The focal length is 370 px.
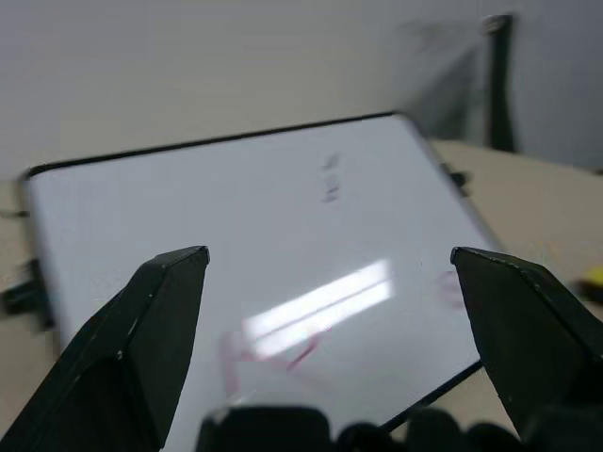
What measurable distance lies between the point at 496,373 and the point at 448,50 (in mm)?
860

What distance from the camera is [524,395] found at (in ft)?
0.239

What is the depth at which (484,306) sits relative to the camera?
3.43 inches

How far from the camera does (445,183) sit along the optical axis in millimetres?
295

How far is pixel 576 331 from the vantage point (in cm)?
6.2

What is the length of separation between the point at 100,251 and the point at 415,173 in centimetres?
22.7

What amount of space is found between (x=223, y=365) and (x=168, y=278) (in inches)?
4.98

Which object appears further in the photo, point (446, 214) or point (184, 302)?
point (446, 214)

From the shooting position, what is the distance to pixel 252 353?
0.631 feet

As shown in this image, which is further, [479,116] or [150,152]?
[479,116]

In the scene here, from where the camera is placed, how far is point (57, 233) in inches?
7.69

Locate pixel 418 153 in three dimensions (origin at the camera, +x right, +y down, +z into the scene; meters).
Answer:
(0.096, -0.061, 0.307)

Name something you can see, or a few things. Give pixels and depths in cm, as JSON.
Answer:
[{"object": "red scribble", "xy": [303, 353], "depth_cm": 19.9}]

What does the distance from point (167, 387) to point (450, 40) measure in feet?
2.945

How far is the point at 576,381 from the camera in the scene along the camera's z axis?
2.40 inches

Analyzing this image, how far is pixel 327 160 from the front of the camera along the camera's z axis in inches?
11.18

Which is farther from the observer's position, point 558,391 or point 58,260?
point 58,260

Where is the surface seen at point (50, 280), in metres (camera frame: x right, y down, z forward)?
(-0.127, 0.027, 0.184)
